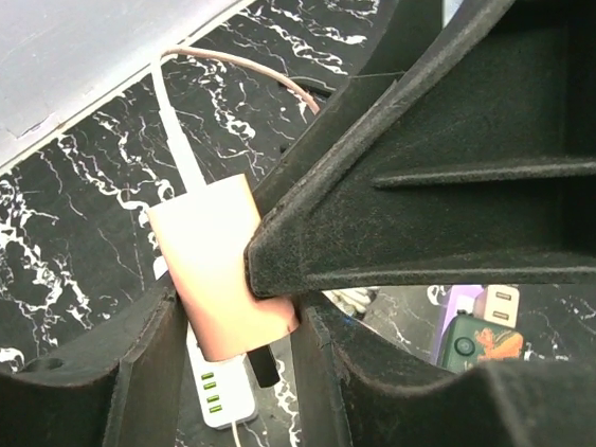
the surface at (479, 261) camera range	109 millimeters
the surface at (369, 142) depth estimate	102 millimeters
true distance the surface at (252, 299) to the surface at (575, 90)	86 millimeters
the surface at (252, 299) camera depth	112 millimeters
